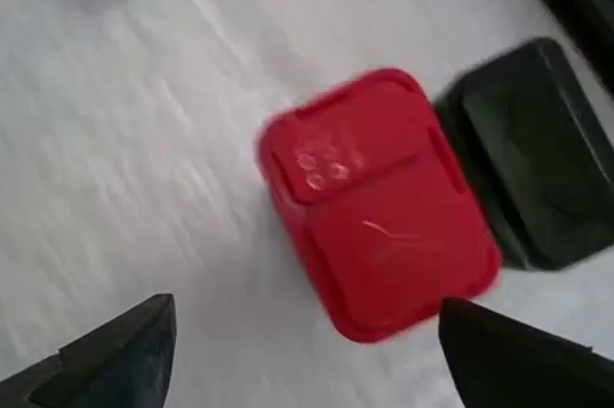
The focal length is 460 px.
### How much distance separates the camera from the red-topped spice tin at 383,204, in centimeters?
11.8 cm

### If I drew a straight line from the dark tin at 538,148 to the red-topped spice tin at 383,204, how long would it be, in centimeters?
4.1 cm

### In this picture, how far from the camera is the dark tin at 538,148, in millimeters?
115 mm

